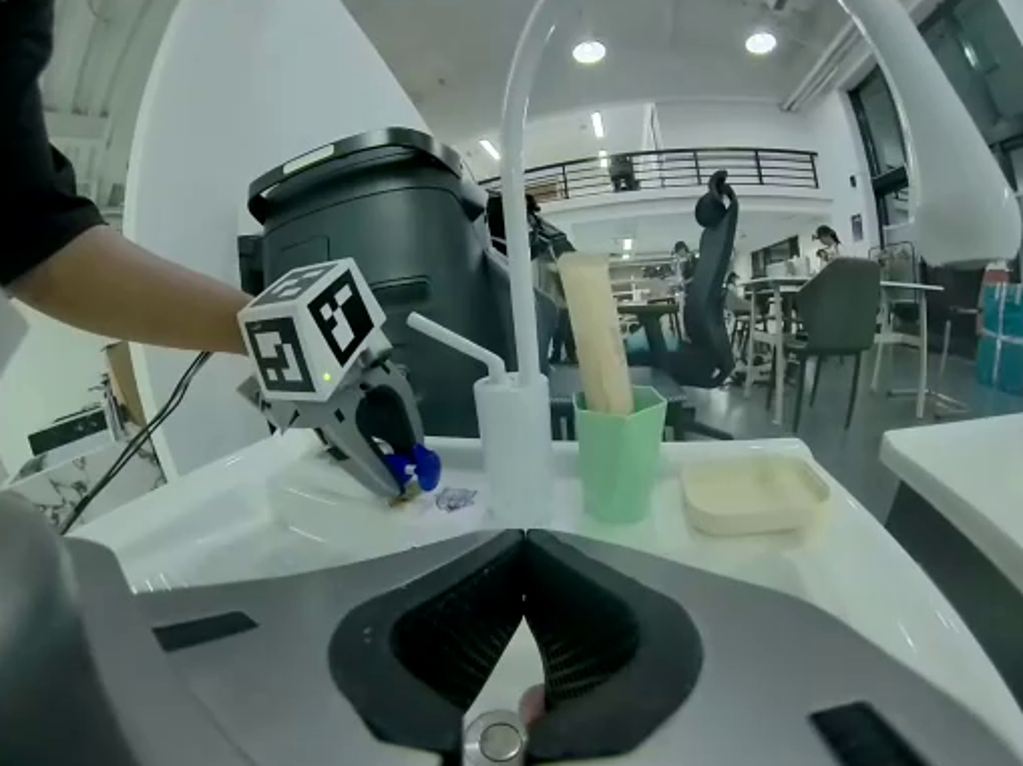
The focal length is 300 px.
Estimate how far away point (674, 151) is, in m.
4.507
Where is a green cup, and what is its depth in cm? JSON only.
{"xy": [618, 451], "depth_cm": 19.0}
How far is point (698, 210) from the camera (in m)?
1.131
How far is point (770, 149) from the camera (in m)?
3.876
